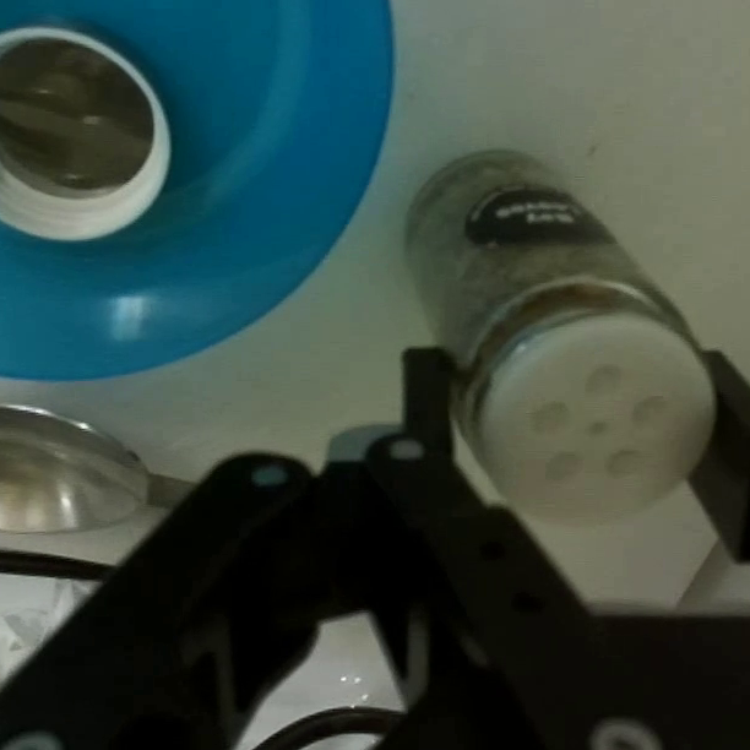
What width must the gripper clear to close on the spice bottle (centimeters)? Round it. 4
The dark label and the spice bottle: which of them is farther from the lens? dark label
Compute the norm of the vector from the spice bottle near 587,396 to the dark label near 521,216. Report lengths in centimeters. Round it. 5
